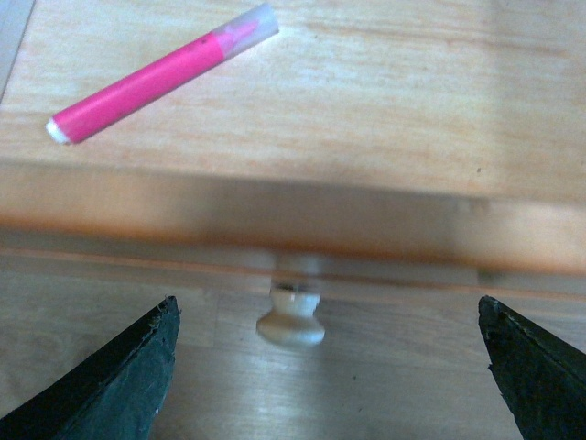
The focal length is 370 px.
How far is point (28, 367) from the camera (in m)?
0.443
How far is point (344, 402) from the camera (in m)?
0.446
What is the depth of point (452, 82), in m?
0.189
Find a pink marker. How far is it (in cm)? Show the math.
Pixel: (160, 74)
Endpoints: (52, 136), (275, 16)
Apparent size = sqrt((275 - 52)^2 + (136 - 16)^2) = 253 px
Real size: about 13.0 cm
Distance = focal length * real size / apparent size = 370 * 13.0 / 253 = 19.0 cm
